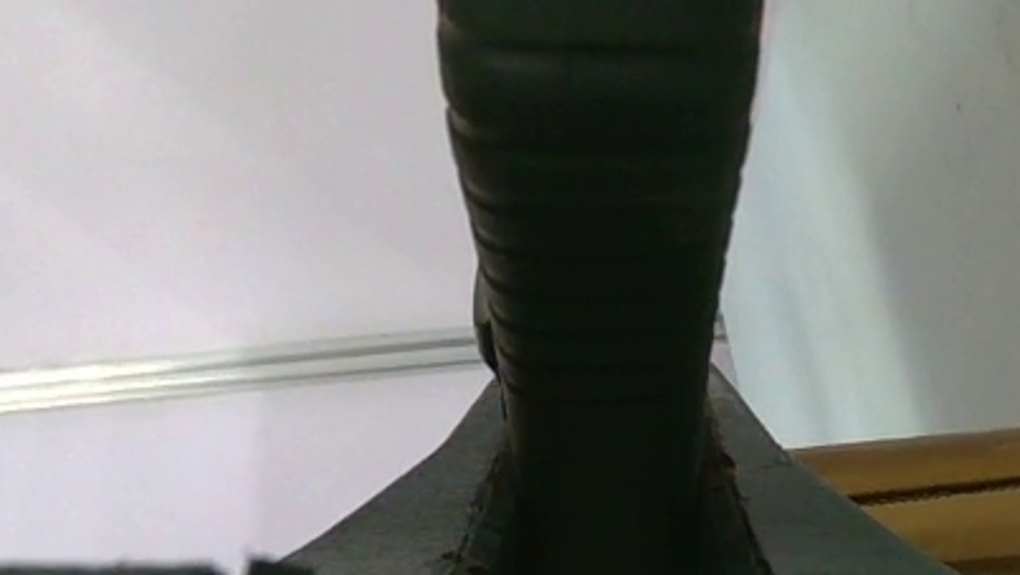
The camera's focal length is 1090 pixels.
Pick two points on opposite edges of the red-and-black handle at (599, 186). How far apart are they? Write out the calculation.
Physical size ≈ 1.9 cm
Opposite edges: (462, 178), (735, 194)
Apparent size = sqrt((735 - 462)^2 + (194 - 178)^2) = 273 px
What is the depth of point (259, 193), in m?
0.847
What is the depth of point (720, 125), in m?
0.073
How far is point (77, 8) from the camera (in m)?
0.682
